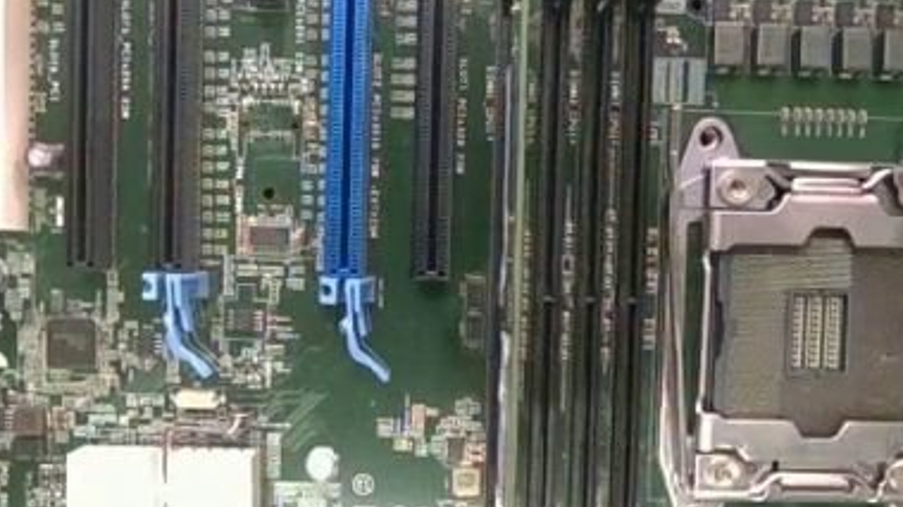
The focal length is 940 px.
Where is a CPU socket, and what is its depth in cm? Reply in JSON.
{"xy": [816, 305], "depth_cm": 23.0}
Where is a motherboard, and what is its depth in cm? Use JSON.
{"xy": [606, 151], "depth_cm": 22.8}
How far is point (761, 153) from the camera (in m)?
0.23
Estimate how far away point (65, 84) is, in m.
0.22
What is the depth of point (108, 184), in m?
0.22
